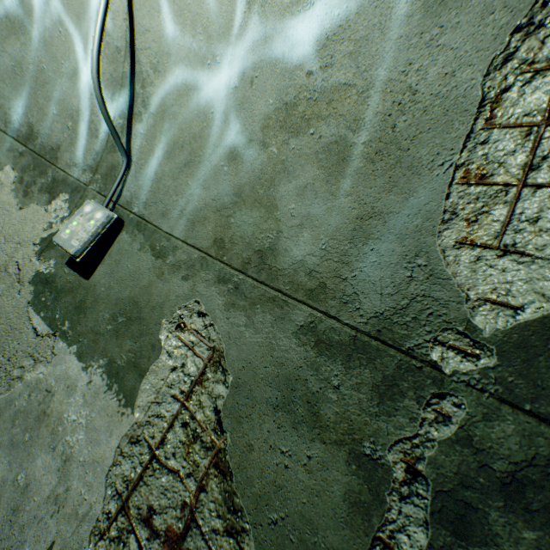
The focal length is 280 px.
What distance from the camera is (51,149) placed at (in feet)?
7.59

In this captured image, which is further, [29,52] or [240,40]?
[29,52]

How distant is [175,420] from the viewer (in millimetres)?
1308

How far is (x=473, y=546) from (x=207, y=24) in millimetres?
2395

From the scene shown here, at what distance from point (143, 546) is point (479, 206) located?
5.79ft

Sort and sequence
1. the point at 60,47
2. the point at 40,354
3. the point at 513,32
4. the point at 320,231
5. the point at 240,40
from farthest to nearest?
the point at 60,47, the point at 40,354, the point at 240,40, the point at 320,231, the point at 513,32

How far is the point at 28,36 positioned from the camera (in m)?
2.17

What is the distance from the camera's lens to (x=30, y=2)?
206cm

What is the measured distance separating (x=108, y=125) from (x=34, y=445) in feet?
6.67

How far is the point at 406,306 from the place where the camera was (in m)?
0.95

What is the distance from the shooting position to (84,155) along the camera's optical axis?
7.29ft

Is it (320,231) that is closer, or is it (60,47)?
(320,231)

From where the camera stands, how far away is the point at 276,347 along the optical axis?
120 centimetres

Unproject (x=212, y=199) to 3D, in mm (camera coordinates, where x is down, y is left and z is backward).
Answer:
(-454, 376, -1659)

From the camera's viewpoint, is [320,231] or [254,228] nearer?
[320,231]

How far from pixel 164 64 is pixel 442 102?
5.69 ft

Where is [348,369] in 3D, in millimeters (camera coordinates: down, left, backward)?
(345, -267, -1000)

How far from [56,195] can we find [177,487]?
92.7 inches

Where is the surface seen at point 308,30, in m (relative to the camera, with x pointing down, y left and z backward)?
(-1.07, -0.15, -1.20)

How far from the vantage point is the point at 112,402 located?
4.95 ft

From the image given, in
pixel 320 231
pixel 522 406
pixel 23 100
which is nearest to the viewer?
pixel 522 406

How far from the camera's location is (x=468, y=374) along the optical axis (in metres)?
0.80

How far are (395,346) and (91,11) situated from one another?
288 centimetres
